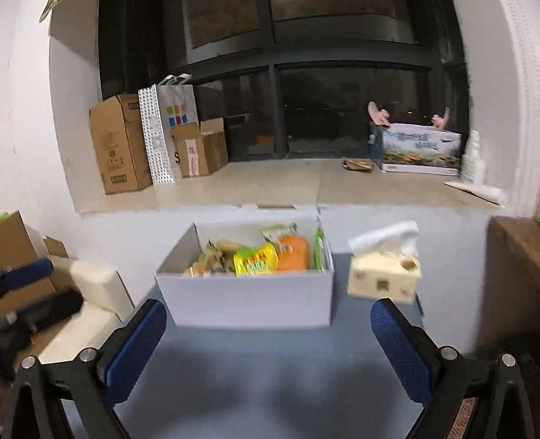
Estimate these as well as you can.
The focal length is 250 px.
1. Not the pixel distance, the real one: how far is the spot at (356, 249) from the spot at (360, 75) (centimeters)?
approximately 81.2 centimeters
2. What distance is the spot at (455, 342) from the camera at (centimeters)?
approximately 62.1 centimeters
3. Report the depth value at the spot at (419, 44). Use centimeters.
approximately 68.8 centimeters
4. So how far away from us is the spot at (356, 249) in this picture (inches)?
approximately 16.3 inches
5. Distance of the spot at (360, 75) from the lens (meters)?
approximately 0.850 meters
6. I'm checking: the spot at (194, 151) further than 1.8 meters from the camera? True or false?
false
